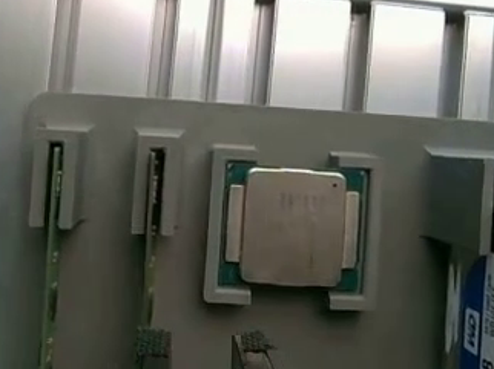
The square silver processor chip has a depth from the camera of 0.22 metres.
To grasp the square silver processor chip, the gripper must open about 0.04 metres.
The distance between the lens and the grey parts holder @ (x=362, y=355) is 0.24 metres.
